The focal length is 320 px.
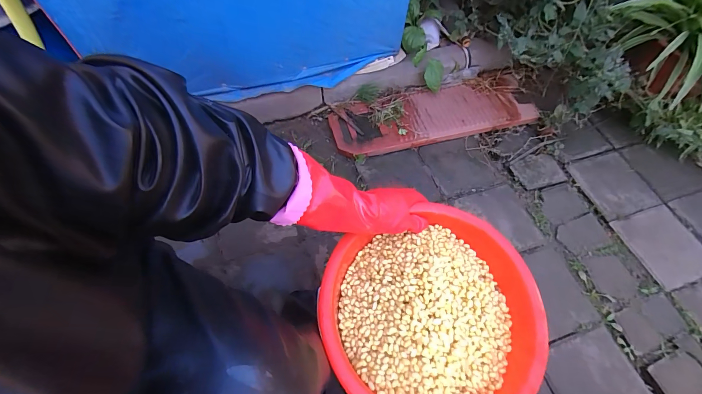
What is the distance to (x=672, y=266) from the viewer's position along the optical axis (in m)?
0.789

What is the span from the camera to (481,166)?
93.3 cm

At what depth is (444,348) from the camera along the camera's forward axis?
434 mm

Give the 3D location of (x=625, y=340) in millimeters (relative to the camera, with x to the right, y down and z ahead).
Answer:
(615, 320, 706)

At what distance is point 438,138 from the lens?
37.85 inches

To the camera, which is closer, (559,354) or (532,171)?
(559,354)

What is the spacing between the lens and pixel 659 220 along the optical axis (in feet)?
2.816

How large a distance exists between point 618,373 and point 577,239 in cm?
30.9

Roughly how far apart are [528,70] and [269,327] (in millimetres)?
1185

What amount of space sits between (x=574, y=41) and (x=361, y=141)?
642 mm

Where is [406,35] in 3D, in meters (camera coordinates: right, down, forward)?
(0.166, -0.481, 0.938)

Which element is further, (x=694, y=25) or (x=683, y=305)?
(x=694, y=25)

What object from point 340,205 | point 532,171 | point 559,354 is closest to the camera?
point 340,205

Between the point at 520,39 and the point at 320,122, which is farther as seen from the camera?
the point at 320,122

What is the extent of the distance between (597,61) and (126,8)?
1.163 meters

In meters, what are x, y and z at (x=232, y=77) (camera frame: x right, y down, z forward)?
(-0.326, -0.329, 0.867)

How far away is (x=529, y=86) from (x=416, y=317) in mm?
980

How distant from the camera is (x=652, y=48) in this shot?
0.932 metres

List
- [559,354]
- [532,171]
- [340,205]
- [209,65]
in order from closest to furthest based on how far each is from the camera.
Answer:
[340,205] → [559,354] → [209,65] → [532,171]

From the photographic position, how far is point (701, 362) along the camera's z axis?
691 mm

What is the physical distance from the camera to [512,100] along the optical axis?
1025 mm

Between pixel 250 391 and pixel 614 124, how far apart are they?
4.114 ft

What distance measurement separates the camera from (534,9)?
32.20 inches
